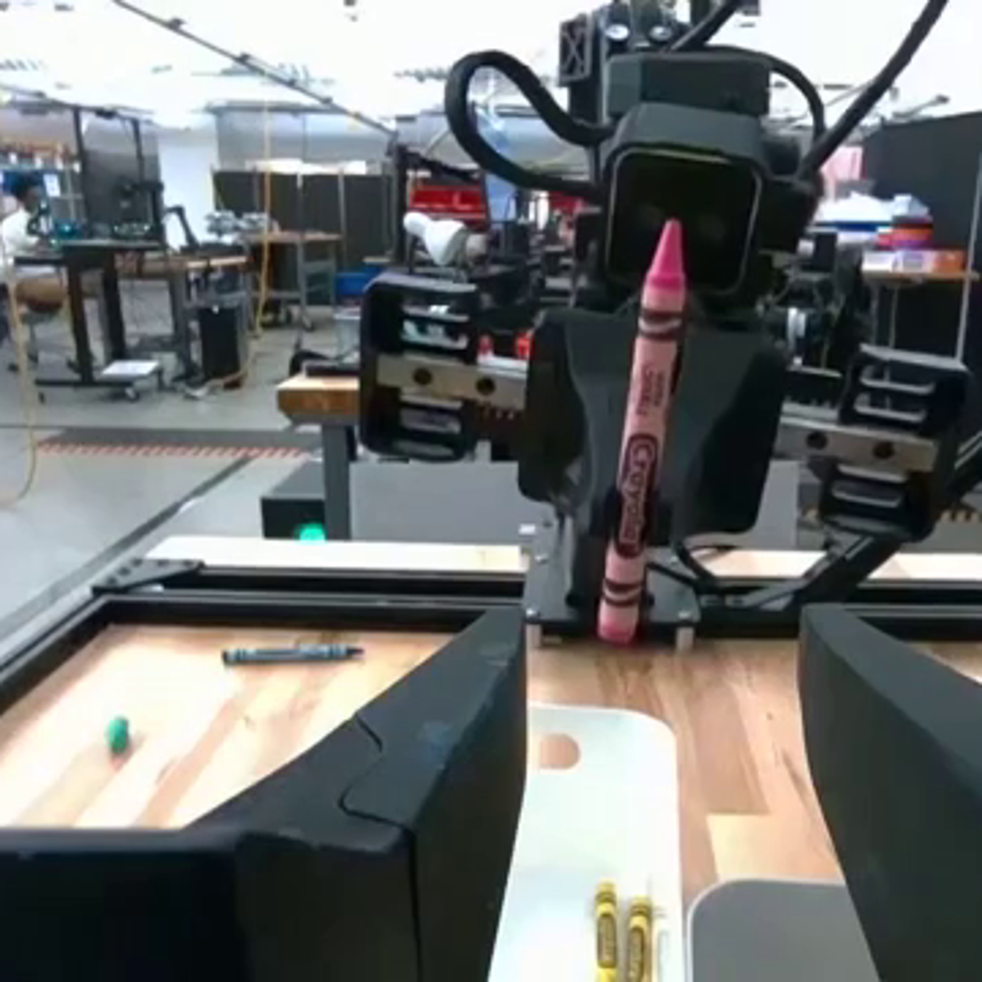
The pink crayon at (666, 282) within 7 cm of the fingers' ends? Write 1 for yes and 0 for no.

0

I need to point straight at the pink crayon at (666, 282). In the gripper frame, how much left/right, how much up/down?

0.5 cm right and 3.5 cm up

